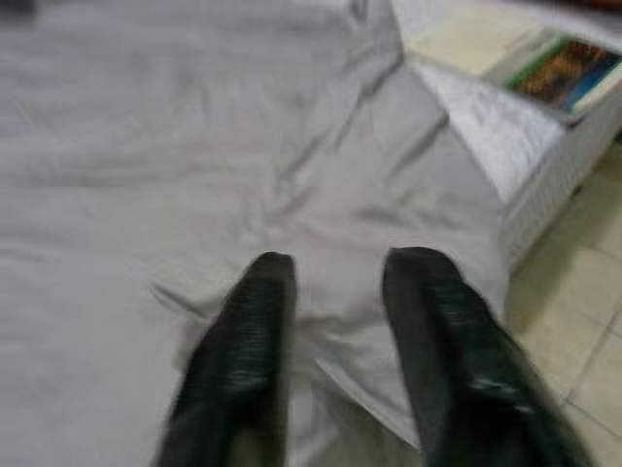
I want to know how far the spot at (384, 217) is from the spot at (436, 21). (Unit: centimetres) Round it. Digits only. 52
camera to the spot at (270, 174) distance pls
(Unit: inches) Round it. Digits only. 14
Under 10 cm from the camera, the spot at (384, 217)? no
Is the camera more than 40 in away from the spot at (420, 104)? no
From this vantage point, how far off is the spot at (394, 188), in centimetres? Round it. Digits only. 32
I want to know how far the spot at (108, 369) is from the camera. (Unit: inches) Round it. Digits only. 11
